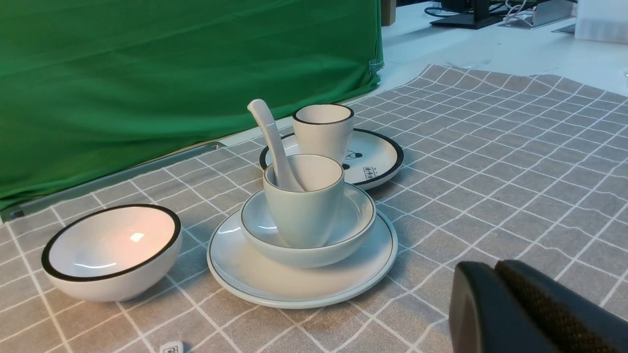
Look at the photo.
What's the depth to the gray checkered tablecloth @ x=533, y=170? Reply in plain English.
57.1 cm, roughly.
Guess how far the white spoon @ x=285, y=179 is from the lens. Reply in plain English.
Roughly 41.3 cm from the viewpoint.
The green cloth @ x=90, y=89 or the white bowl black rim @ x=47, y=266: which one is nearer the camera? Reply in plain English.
The white bowl black rim is nearer.
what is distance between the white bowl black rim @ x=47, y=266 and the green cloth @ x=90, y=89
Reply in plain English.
About 29.3 cm apart.
